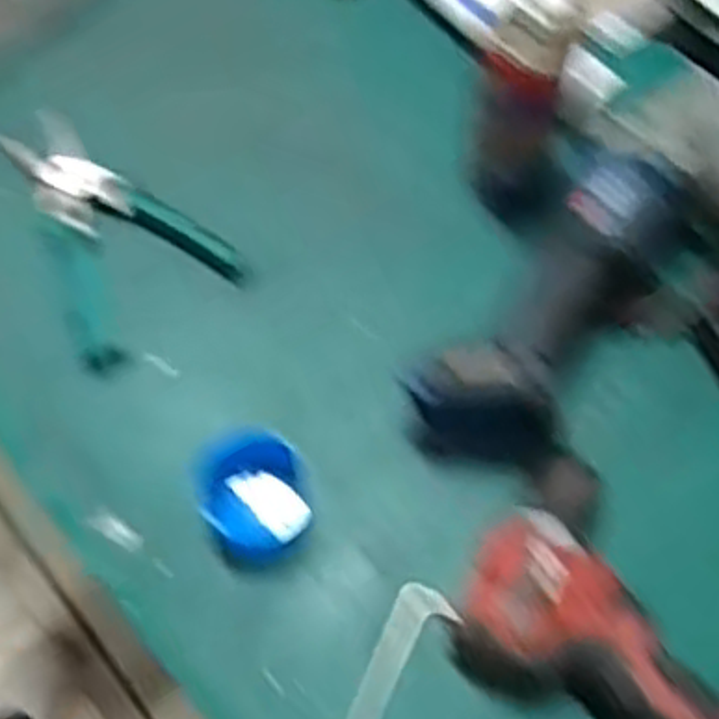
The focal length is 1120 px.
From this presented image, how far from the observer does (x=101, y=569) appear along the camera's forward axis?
2.315ft

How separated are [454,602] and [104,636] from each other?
0.844 m

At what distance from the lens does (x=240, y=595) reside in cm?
69.6

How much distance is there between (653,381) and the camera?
745 mm

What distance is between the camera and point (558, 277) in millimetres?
753

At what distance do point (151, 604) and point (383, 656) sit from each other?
0.145 meters

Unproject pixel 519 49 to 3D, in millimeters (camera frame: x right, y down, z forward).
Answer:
(96, -187, 669)

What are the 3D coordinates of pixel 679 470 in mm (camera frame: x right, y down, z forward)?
(207, 72, 739)

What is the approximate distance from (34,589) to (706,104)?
1056mm

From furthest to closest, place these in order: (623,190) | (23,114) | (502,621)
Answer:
(23,114) > (623,190) > (502,621)

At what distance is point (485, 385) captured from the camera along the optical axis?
656 millimetres

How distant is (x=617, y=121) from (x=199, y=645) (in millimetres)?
441

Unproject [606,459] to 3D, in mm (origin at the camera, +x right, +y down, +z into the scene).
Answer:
(163, 66, 749)

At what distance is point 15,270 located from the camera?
773mm

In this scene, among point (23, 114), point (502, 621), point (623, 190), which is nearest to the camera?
point (502, 621)

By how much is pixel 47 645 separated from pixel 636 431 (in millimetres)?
941

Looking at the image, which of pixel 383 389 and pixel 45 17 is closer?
pixel 383 389

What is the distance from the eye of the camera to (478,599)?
2.223ft

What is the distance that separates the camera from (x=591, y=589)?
0.661 meters

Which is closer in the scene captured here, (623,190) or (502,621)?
(502,621)

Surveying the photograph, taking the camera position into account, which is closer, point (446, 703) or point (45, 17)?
point (446, 703)

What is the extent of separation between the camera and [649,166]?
74.3 cm

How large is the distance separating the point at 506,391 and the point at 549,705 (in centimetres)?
18.1
